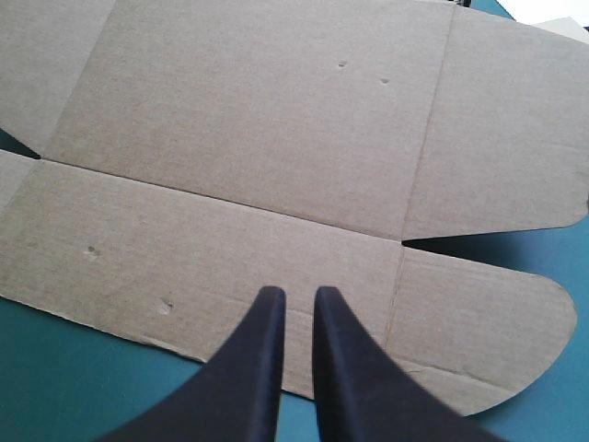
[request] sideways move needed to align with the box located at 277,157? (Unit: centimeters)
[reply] Left 1.3 cm
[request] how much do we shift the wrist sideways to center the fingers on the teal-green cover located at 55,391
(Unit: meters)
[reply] Left 0.136 m
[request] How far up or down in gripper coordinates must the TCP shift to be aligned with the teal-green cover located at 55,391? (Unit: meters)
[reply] Down 0.120 m
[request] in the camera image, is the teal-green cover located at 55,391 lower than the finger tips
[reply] Yes
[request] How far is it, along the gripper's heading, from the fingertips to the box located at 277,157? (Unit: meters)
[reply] 0.197 m
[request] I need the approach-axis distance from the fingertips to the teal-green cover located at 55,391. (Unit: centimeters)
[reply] 10.0 cm
